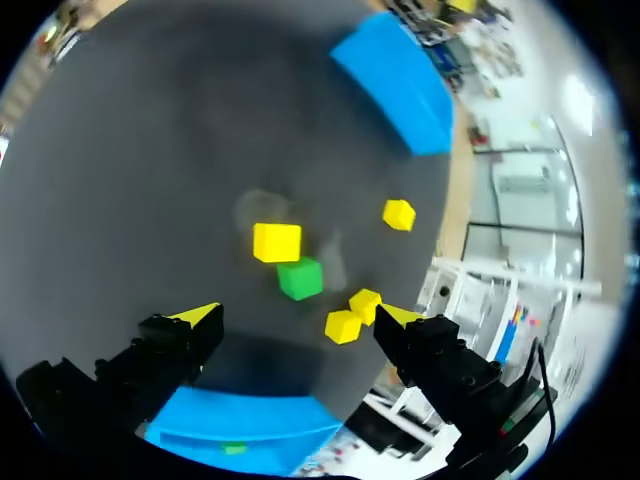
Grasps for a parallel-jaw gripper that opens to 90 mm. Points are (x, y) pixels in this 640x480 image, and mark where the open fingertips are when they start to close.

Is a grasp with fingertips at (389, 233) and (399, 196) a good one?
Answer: Yes

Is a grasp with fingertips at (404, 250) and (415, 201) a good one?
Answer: No

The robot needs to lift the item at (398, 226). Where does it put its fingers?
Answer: [[395, 237], [396, 193]]

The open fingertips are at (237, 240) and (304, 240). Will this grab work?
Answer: Yes

